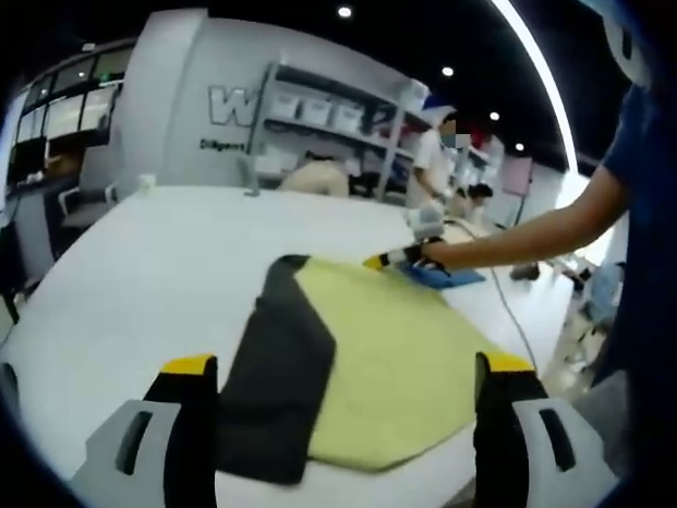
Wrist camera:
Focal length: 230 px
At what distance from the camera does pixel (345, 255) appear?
Approximately 56.7 centimeters

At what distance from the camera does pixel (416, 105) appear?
Approximately 243.6 centimeters

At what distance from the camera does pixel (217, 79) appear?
Approximately 175.1 centimeters

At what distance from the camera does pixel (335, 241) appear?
Approximately 64.7 centimeters

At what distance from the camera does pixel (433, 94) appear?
Approximately 303.5 centimeters

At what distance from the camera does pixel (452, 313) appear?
Approximately 41.6 centimeters

